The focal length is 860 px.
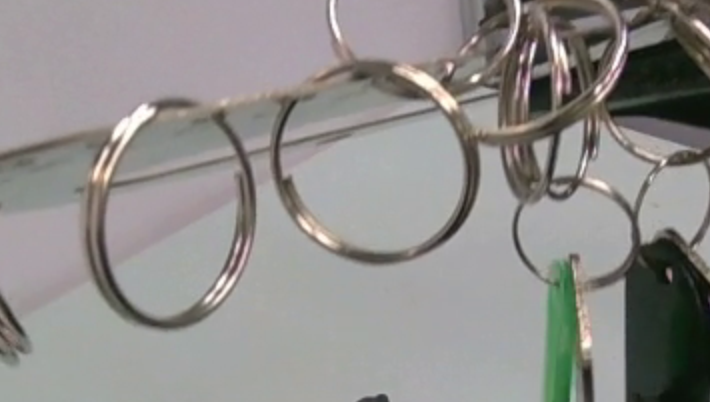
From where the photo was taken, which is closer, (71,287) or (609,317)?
(609,317)

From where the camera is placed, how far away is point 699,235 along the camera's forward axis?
0.649m

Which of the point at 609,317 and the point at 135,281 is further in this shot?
the point at 135,281

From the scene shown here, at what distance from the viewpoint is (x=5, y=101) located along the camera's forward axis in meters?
0.676

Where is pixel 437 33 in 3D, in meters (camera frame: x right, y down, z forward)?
(0.092, -0.179, 0.955)

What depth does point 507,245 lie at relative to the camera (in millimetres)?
695

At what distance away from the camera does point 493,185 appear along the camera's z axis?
2.540ft

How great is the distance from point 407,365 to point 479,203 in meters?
0.210

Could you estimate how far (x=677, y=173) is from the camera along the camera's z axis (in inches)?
29.32

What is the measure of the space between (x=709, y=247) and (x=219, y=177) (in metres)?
0.431

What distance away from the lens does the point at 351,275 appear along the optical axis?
27.30 inches

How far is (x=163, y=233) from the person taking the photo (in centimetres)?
78.6

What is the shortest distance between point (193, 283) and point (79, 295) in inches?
3.53

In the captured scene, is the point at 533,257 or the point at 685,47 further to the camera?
the point at 533,257

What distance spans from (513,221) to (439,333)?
5.03 inches

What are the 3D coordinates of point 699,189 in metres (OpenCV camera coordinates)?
(0.299, -0.013, 0.719)

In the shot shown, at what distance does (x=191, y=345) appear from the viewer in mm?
650
